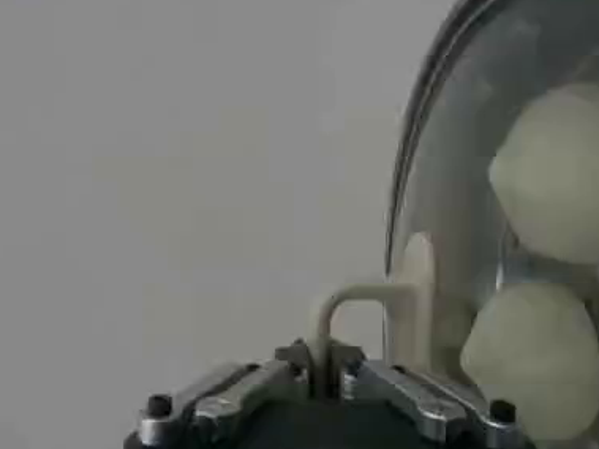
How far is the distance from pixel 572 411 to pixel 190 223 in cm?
35.5

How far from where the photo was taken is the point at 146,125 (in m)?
0.494

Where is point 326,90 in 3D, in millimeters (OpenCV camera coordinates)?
(26, -132, 513)

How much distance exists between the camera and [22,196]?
0.476 m

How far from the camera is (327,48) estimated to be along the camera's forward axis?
1.693 feet

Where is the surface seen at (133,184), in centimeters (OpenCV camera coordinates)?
(-15.7, -3.8, 48.9)

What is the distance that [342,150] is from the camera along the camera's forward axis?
51.1 centimetres

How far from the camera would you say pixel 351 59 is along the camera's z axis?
518mm

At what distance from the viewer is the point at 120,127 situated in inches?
19.35

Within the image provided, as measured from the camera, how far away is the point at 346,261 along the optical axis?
505mm

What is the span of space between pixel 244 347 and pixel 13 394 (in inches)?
8.00

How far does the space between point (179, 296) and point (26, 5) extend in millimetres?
316

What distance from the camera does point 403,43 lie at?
524mm

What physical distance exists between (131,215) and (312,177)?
0.573 ft

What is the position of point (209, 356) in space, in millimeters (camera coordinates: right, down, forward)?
(-83, 122, 481)

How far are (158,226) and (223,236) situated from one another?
0.201 feet

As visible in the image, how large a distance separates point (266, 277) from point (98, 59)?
0.264 meters

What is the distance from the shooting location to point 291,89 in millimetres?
510
